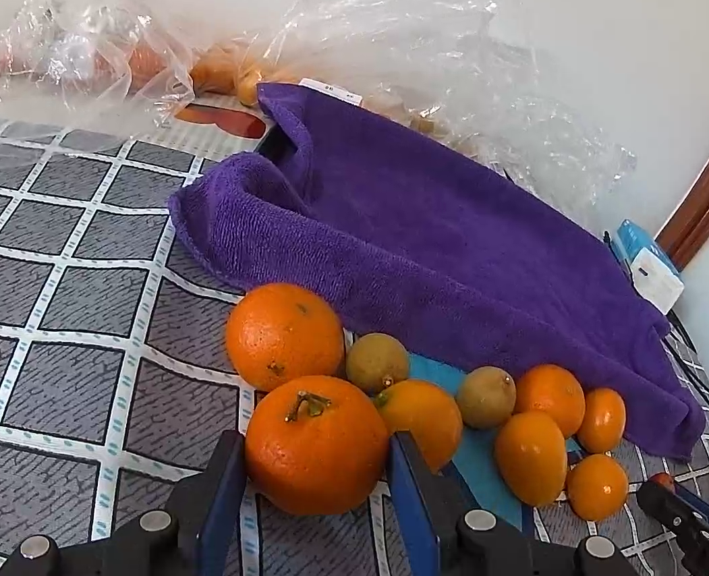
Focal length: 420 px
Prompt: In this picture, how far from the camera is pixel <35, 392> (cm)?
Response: Pixel <35, 392> sits about 10cm away.

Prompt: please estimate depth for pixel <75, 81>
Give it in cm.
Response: 20cm, roughly.

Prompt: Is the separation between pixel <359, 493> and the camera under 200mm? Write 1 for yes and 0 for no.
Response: 1

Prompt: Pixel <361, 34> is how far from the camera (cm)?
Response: Pixel <361, 34> sits about 35cm away.

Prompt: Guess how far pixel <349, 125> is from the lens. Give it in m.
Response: Estimated at 0.31m.

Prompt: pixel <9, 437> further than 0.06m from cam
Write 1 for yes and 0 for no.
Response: 1

